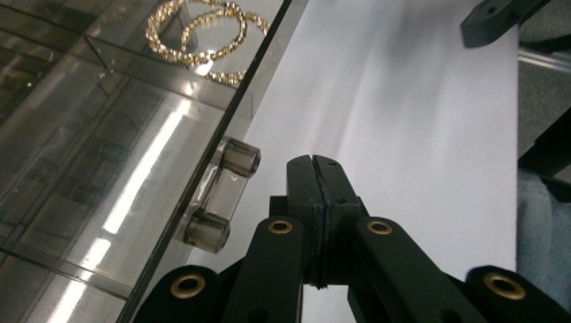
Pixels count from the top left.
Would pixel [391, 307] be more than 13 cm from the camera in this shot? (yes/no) No.
